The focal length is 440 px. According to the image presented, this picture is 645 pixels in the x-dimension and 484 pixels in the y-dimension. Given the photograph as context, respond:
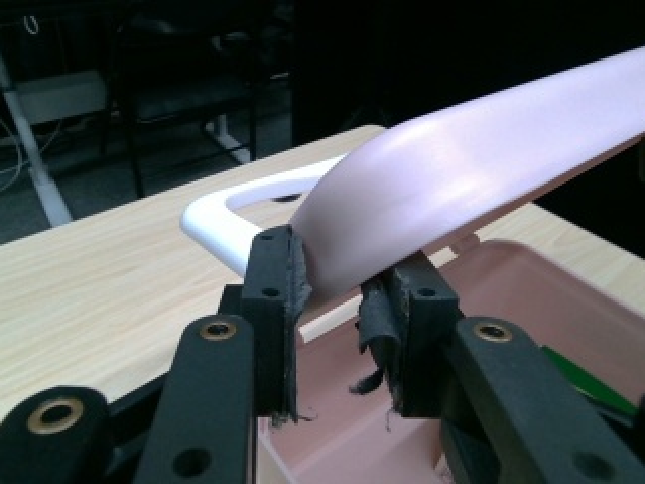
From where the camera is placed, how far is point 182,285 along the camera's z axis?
0.42 m

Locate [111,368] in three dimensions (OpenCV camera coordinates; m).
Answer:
(-0.172, 0.103, 0.345)

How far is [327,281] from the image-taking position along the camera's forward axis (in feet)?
0.31

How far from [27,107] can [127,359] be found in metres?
1.46

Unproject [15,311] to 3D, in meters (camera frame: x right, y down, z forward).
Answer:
(-0.282, 0.064, 0.381)

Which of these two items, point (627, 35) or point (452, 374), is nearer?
point (452, 374)

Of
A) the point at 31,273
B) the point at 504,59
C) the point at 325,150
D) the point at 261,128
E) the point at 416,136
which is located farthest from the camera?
the point at 261,128

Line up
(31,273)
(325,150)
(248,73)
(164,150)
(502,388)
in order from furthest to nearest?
(164,150), (248,73), (325,150), (31,273), (502,388)

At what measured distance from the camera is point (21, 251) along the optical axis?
17.43 inches

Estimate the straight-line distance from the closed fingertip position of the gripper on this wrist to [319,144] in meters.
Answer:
0.58

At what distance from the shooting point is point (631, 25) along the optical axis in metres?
0.79

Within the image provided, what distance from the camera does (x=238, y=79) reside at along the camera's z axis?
1.43 meters

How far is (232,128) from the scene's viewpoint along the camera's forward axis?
207.8cm

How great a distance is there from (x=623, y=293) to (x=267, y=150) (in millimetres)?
1612

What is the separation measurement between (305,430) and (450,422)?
0.786ft

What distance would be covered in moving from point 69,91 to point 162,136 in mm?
543

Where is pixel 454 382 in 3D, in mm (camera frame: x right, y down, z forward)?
(22, 23, 74)

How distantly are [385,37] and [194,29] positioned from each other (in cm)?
51.8

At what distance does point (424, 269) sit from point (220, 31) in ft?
4.32

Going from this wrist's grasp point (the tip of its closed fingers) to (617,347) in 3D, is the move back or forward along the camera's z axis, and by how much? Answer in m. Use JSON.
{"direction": "forward", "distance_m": 0.159}

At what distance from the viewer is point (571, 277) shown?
27.9cm

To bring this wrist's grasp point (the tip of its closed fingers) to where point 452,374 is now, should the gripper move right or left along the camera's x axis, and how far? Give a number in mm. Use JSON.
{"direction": "right", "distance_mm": 19}

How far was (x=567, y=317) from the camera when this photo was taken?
0.29m

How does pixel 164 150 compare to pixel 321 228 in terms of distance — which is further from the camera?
pixel 164 150

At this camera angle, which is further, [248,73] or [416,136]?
[248,73]

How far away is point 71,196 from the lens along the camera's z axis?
156.5 cm

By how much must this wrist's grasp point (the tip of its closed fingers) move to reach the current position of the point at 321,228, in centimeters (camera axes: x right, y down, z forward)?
(-0.3, -0.5, -1.7)
